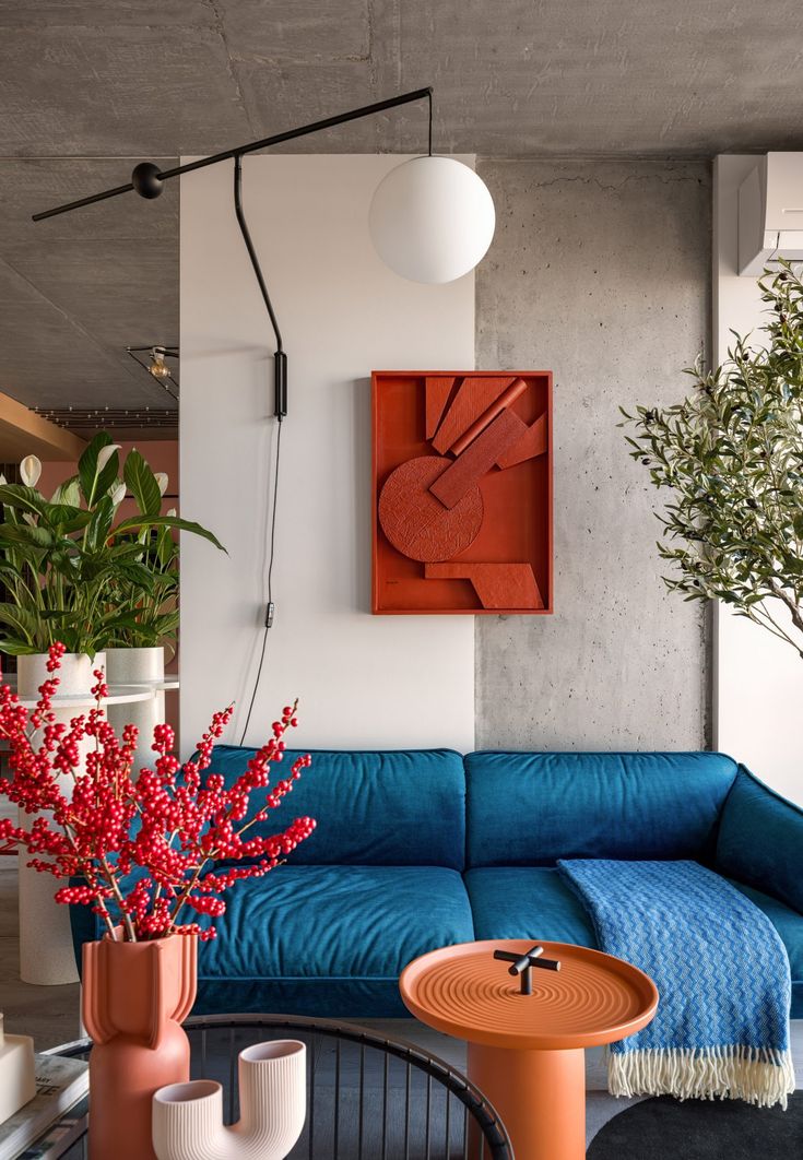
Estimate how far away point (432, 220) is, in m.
2.109
